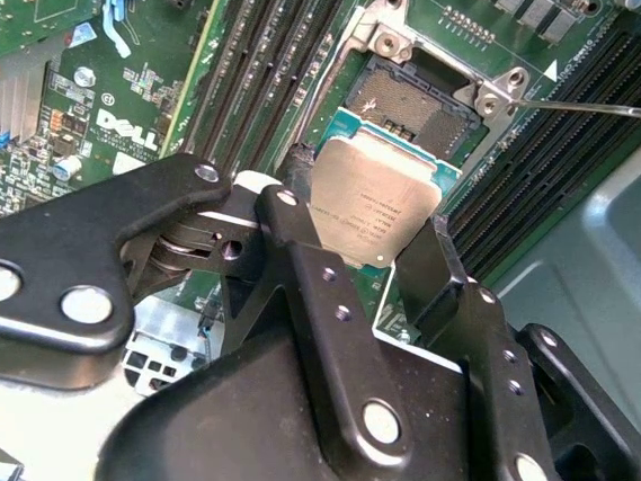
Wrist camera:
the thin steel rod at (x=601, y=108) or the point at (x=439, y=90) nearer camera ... thin steel rod at (x=601, y=108)
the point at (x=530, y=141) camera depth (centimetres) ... 17.8
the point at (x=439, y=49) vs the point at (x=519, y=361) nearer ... point at (x=519, y=361)
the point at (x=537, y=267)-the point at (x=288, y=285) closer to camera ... point at (x=288, y=285)
